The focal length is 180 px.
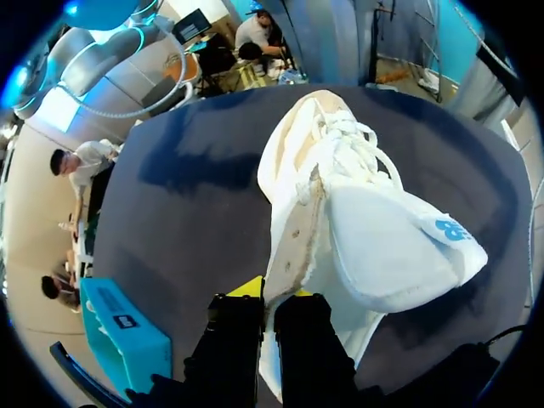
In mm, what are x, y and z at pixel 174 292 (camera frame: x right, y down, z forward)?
(-202, 178, 310)

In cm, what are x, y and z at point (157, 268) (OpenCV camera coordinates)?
(-26.2, 13.9, 34.2)

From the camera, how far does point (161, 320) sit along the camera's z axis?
0.998 ft

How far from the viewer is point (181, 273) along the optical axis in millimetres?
317

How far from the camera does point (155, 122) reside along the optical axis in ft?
1.782

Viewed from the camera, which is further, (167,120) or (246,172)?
(167,120)

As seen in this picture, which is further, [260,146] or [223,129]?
[223,129]

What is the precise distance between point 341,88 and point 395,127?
0.483 ft

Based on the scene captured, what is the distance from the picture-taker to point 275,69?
4.868 feet

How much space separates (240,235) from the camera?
295 mm

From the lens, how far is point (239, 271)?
0.916 ft

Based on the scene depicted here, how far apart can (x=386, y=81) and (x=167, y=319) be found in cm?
206.2

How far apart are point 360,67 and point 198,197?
0.767 m

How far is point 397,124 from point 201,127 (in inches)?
17.77

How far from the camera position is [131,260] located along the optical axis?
1.266ft

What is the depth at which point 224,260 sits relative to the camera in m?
0.293

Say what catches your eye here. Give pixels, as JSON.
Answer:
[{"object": "shoe", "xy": [331, 170]}]

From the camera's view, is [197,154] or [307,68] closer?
[197,154]
